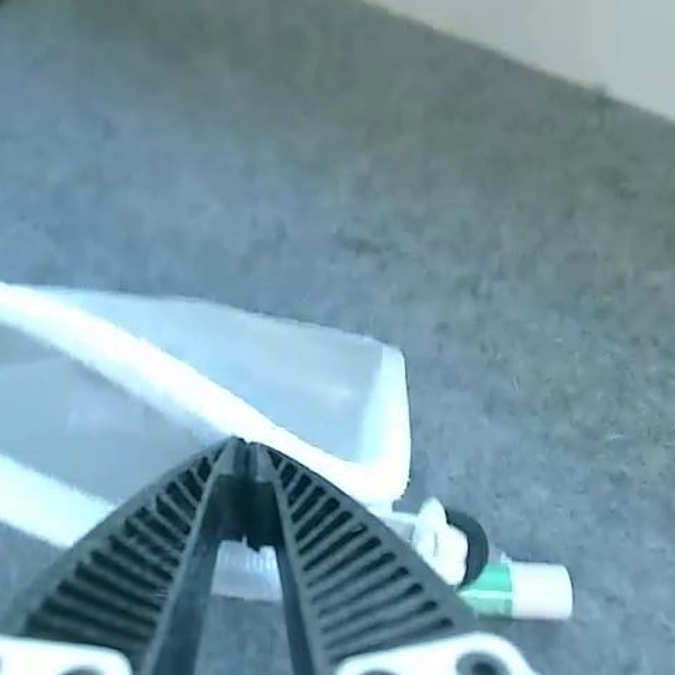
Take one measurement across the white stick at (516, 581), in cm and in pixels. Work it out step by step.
Actual size ≈ 1.9 cm
Endpoints: (514, 617), (518, 561)
Size in pixels = √((518 - 514)² + (617 - 561)²) = 56 px
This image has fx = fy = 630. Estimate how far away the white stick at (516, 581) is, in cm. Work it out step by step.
Distance from the camera = focal length × actual size / size in pixels = 630 × 1.9 / 56 = 21.4 cm
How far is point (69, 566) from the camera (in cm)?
9.3
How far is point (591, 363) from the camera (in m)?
0.272
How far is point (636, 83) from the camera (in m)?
0.340
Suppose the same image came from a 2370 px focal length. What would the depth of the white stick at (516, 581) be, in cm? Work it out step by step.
Distance from the camera = focal length × actual size / size in pixels = 2370 × 1.9 / 56 = 80.4 cm
